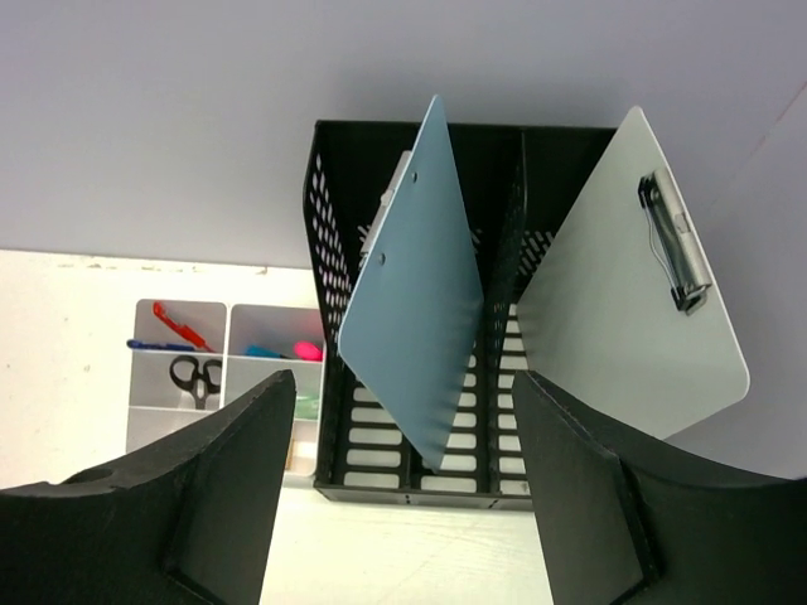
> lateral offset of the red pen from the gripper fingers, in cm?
24 cm to the left
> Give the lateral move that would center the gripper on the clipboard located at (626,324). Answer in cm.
16 cm to the right
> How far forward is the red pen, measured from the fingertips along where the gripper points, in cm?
24 cm
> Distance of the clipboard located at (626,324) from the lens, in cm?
37 cm
